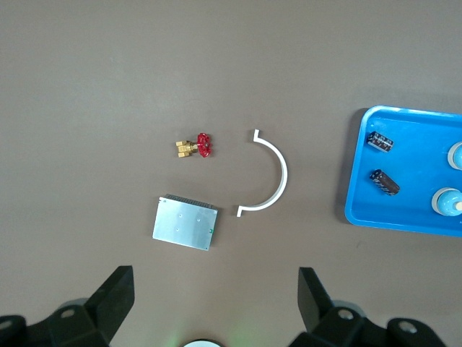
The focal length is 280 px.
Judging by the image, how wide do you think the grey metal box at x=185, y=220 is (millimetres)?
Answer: 129mm
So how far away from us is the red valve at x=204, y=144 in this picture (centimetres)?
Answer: 58cm
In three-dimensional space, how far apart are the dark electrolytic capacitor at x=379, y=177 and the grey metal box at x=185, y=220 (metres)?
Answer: 0.44m
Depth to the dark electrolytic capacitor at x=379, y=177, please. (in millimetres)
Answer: 610mm
